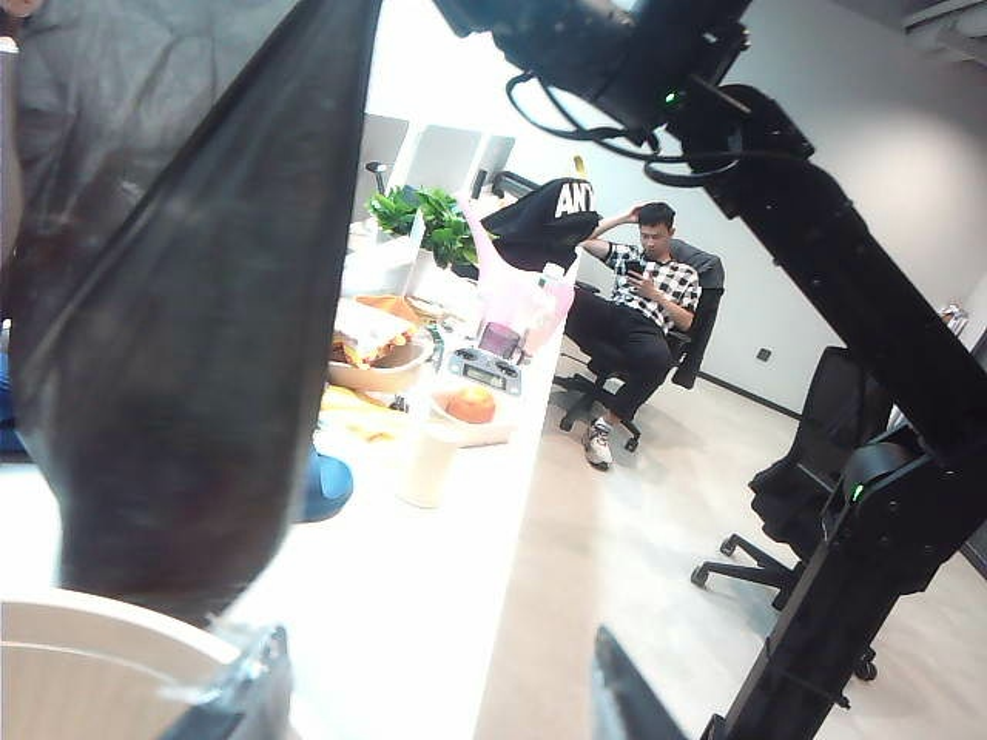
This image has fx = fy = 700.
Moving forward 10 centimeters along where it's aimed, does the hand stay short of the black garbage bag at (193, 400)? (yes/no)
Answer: yes
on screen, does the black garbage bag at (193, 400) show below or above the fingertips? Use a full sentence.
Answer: The black garbage bag at (193, 400) appears above the fingertips in the shot.
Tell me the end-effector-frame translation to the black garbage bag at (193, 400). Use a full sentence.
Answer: The gripper should go 15.9 centimeters left, 11.4 centimeters down and 25.2 centimeters forward.
